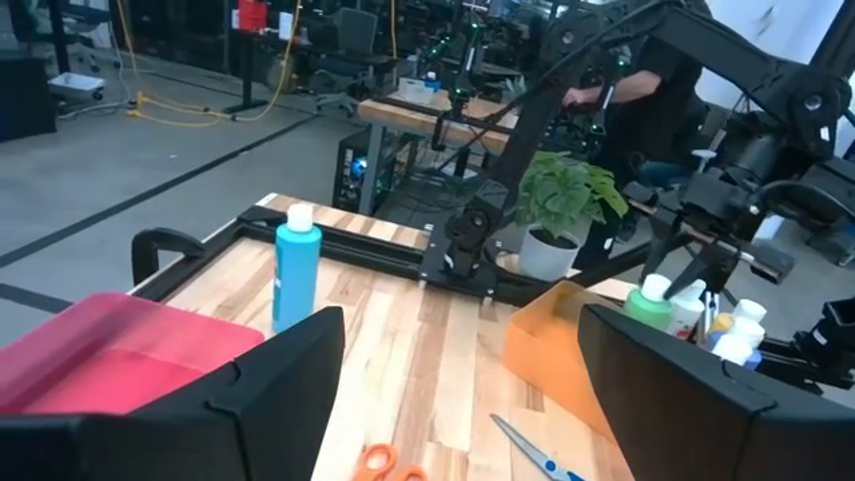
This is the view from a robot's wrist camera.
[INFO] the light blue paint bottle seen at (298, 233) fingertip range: 40.8 cm
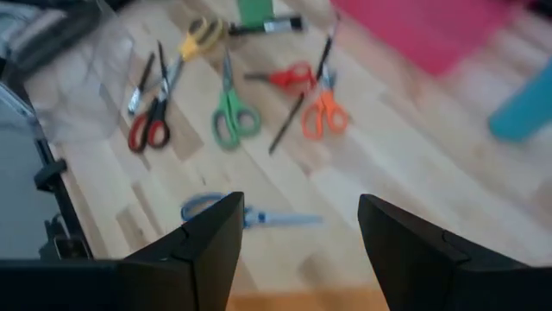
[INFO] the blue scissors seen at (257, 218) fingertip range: 28.0 cm
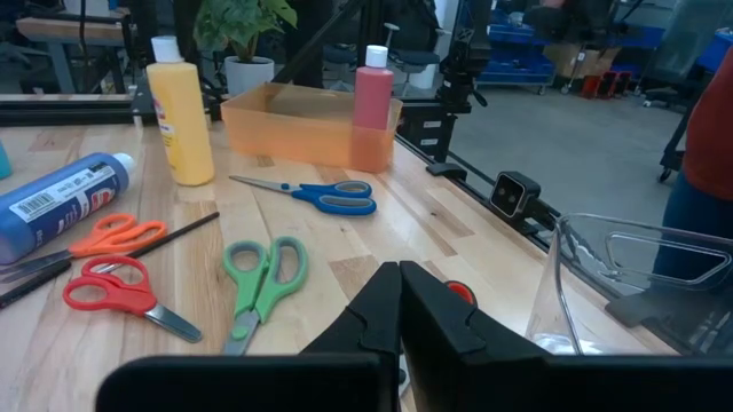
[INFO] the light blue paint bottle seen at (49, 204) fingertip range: 36.0 cm
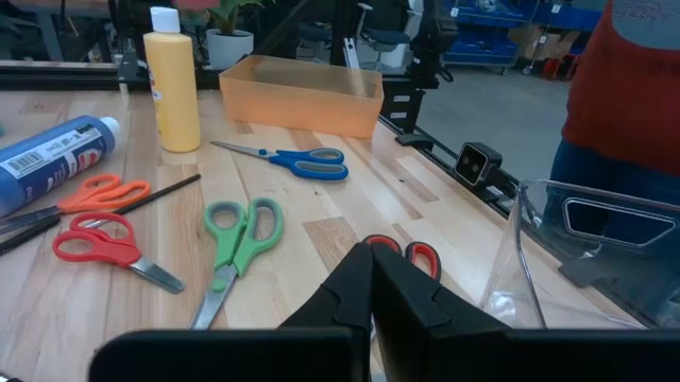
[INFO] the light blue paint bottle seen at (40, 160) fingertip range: 36.1 cm
